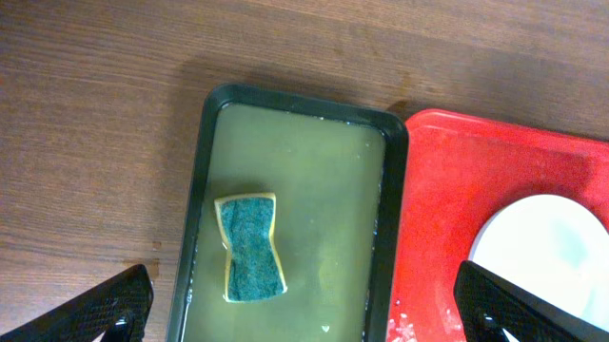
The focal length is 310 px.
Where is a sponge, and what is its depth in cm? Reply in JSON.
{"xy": [254, 281], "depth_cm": 26.7}
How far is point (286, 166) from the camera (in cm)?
30.7
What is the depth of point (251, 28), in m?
0.316
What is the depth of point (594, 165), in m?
0.372
